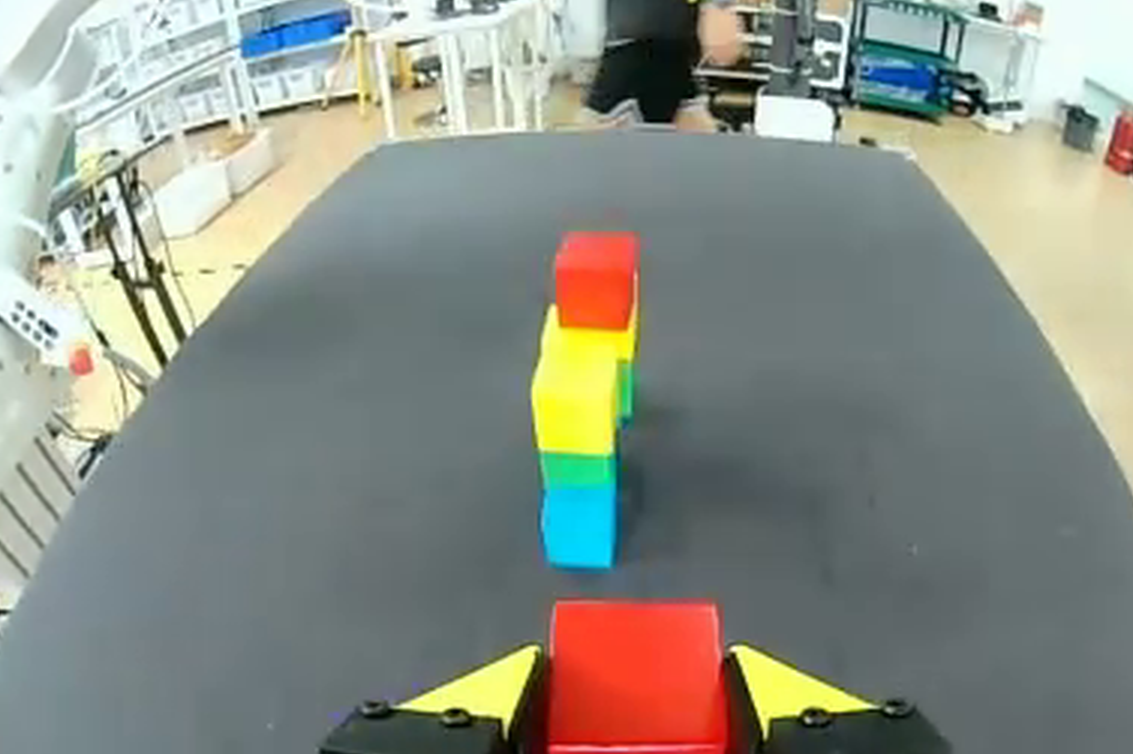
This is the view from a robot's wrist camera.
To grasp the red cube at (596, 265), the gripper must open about 3.3 centimeters.
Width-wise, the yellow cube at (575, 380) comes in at 3.2 centimeters.
